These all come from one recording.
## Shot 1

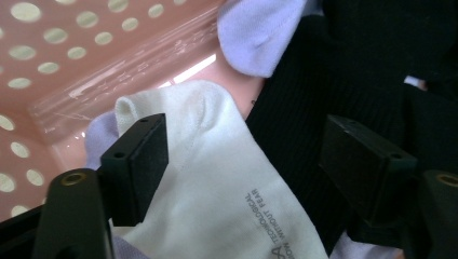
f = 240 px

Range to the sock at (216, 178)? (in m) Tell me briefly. The camera is 0.110 m from the sock at (216, 178).
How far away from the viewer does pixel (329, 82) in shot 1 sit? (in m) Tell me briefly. I'd estimate 0.117 m.
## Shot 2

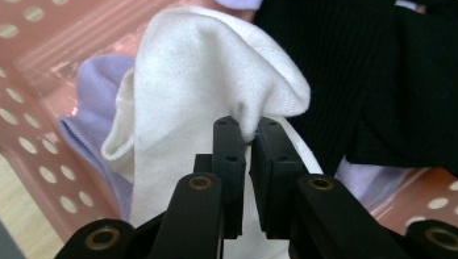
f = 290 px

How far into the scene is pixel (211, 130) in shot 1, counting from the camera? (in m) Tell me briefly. It's roughly 0.118 m from the lens.
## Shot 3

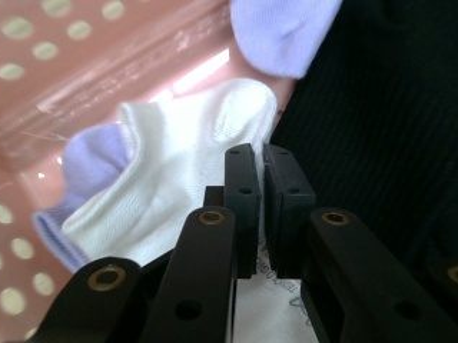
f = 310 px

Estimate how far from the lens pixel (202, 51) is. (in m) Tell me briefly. 0.139 m from the camera.
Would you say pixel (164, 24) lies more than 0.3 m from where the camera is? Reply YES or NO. NO
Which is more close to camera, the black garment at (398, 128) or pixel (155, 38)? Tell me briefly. Pretty sure it's the black garment at (398, 128).
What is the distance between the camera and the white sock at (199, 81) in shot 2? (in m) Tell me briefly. Approximately 0.120 m.
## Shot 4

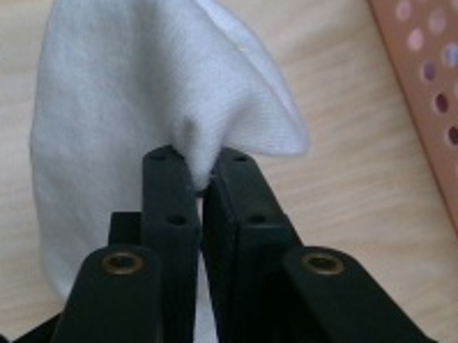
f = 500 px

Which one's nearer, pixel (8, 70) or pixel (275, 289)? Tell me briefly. It looks like pixel (275, 289) is nearer.
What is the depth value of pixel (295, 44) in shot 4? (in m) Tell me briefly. Roughly 0.245 m from the viewpoint.
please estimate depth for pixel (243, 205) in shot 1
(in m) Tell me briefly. It's 0.104 m away.
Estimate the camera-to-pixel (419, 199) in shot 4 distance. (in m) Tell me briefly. Pixel (419, 199) in shot 4 sits about 0.239 m away.
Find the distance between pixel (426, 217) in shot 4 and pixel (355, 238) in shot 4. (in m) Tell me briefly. Looks like 0.036 m.
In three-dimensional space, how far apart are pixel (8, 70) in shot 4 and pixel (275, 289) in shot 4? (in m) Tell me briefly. It comes to 0.176 m.
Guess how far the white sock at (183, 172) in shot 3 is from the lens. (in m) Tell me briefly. Depth: 0.113 m.
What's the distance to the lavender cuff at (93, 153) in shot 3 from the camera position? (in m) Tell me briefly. Around 0.123 m.
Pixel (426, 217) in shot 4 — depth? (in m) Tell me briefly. Depth: 0.238 m.
